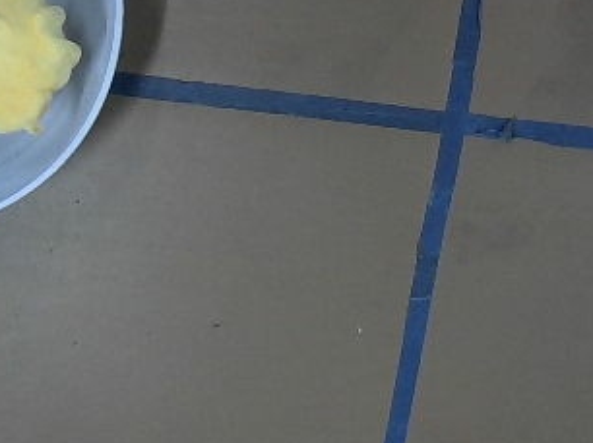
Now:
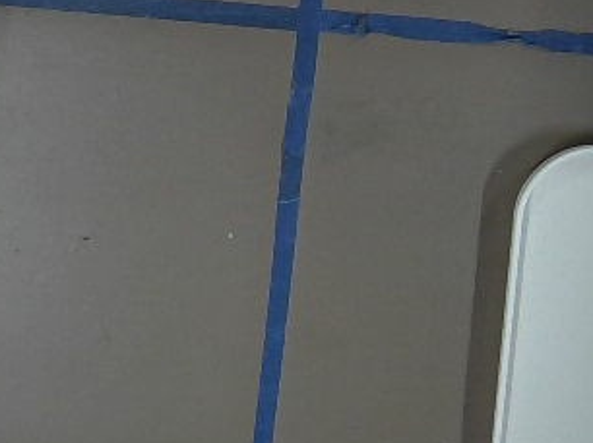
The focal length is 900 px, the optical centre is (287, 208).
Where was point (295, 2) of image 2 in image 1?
[441, 106]
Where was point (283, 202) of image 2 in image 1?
[415, 300]
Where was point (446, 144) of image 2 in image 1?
[586, 250]
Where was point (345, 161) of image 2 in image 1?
[481, 263]
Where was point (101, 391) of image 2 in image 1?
out of view
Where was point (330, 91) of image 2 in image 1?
[470, 194]
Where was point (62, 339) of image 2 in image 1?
[186, 421]
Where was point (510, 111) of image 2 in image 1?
out of view
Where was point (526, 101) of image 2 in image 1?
out of view
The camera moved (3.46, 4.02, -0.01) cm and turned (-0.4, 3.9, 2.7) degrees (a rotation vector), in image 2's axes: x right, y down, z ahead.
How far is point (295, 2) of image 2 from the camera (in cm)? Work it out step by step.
Match in image 1: (441, 106)
Lens distortion: small
Corrected for the turn = (441, 106) rotated by (0.4, -3.9, -2.7) degrees = (374, 95)
Disparity in y = 95 − 2 = 93 px
Pixels from centre = 95 − 208 = -113 px
Depth = (focal length × move down − pixels from centre × move ahead) / disparity = (900 × 4.02 − (-113) × (-0.01)) / 93 = (3618 − 1.13) / 93 = 3616.87 / 93 = 38.9 cm
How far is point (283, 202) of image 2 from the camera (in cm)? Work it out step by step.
Match in image 1: (415, 300)
Lens distortion: small
Corrected for the turn = (415, 300) rotated by (0.4, -3.9, -2.7) degrees = (357, 288)
Disparity in y = 288 − 202 = 86 px
Pixels from centre = 288 − 208 = 80 px
Depth = (focal length × move down − pixels from centre × move ahead) / disparity = (900 × 4.02 − 80 × (-0.01)) / 86 = (3618 − (-0.8)) / 86 = 3618.8 / 86 = 42.1 cm
